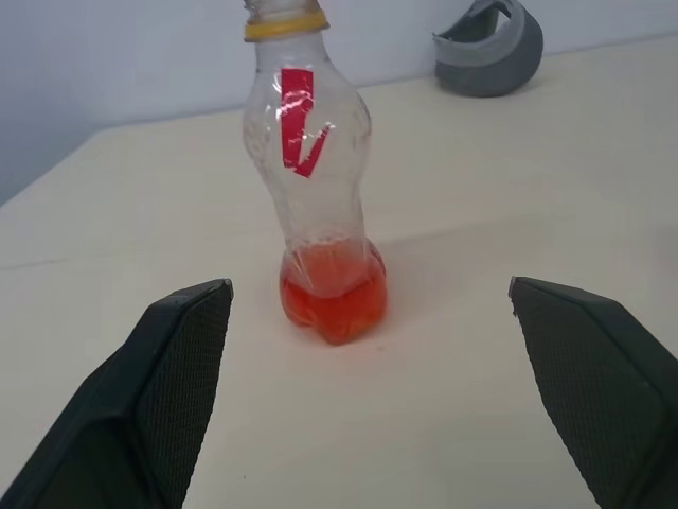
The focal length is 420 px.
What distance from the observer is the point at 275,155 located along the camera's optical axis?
6.65 inches

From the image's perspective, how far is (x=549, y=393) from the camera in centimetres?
8.6

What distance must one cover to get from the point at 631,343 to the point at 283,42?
0.145m

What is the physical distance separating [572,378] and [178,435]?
71mm

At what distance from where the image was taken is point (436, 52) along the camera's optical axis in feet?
1.807

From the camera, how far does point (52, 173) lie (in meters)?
0.529

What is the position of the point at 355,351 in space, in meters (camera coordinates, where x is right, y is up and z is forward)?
(0.008, -0.048, 0.213)

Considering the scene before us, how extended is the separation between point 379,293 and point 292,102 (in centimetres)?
10.9

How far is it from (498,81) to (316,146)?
411 millimetres

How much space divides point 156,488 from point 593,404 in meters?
0.073

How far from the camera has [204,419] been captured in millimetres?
82

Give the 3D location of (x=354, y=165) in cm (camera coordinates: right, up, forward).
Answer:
(0.6, 3.9, 18.0)

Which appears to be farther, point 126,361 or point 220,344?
point 220,344

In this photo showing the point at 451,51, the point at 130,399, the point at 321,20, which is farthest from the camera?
the point at 451,51

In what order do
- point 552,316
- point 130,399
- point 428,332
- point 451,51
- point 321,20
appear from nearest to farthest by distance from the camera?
point 130,399, point 552,316, point 321,20, point 428,332, point 451,51

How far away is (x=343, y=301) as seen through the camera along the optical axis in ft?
0.691

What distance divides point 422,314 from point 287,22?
15.3 centimetres

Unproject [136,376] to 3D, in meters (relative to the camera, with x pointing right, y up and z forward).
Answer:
(-0.030, -0.018, 0.061)

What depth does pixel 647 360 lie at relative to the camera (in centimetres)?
6.3

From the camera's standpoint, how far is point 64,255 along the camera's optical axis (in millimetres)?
339

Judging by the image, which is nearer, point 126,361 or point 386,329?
point 126,361

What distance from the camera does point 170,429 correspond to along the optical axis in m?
0.066

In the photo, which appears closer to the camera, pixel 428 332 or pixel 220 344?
pixel 220 344
